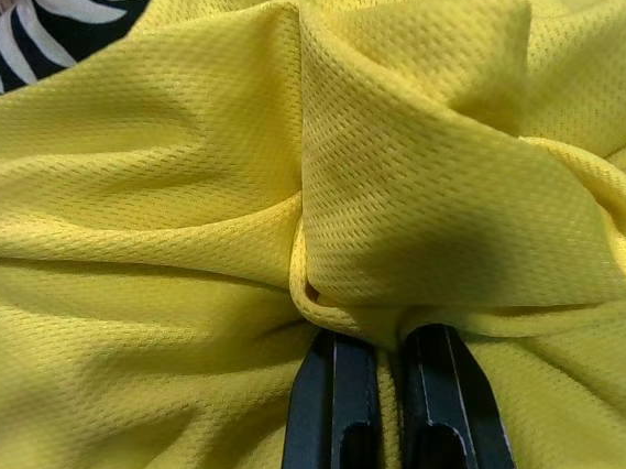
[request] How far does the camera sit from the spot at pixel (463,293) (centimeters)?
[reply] Approx. 7.2 cm
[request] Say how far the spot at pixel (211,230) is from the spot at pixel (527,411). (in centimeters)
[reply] Approx. 6.9 cm
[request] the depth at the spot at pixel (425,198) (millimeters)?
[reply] Approx. 56 mm
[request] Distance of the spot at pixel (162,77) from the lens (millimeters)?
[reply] Approx. 70 mm
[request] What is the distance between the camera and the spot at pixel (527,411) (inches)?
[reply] Approx. 3.4 in
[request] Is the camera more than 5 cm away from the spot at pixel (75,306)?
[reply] Yep
